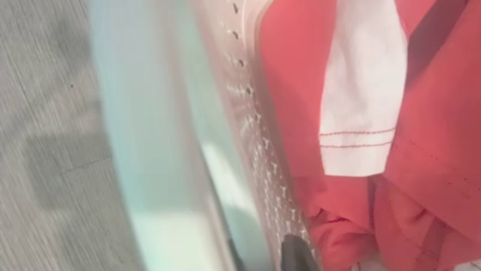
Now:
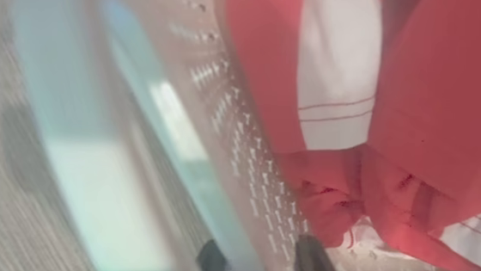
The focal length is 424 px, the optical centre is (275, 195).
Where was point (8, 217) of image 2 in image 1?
[18, 249]
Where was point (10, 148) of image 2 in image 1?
[26, 191]
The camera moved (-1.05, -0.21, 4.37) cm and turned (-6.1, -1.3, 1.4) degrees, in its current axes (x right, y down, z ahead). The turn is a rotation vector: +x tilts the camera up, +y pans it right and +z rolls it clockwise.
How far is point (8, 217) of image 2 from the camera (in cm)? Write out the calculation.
Match in image 1: (18, 249)
Lens distortion: small
Without the rotation = (18, 249) rotated by (6.1, 1.3, -1.4) degrees = (34, 209)
Shift in x = 34 - 8 = 26 px
Pixels from centre = 34 - 275 = -241 px
Depth = (focal length * move right - pixels from centre * move ahead) / shift = (424 * (-1.05) - (-241) * 4.37) / 26 = (-445.2 - (-1053.17)) / 26 = 607.97 / 26 = 23.4 cm
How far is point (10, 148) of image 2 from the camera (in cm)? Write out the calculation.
Match in image 1: (26, 191)
Lens distortion: small
Without the rotation = (26, 191) rotated by (6.1, 1.3, -1.4) degrees = (37, 152)
Shift in x = 37 - 10 = 27 px
Pixels from centre = 37 - 275 = -238 px
Depth = (focal length * move right - pixels from centre * move ahead) / shift = (424 * (-1.05) - (-238) * 4.37) / 27 = (-445.2 - (-1040.06)) / 27 = 594.86 / 27 = 22.0 cm
